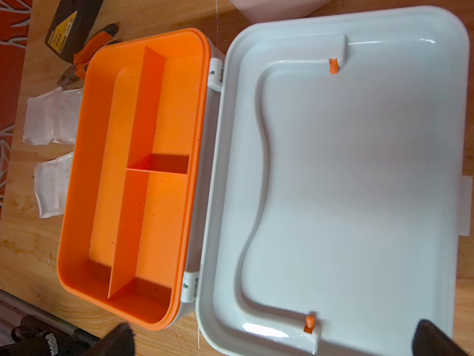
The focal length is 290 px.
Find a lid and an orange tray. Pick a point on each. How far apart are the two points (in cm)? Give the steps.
Lid: at (342, 193), depth ≈ 20.1 cm
Orange tray: at (131, 194), depth ≈ 25.5 cm
Difference across the image ≈ 17.4 cm
Depth difference = 25.5 - 20.1 = 5.4 cm
Total distance = √(difference across the image² + depth difference²) = √(17.4² + 5.4²) = 18.2 cm
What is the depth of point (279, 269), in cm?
20.9
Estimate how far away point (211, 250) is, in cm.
21.5
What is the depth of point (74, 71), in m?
0.517
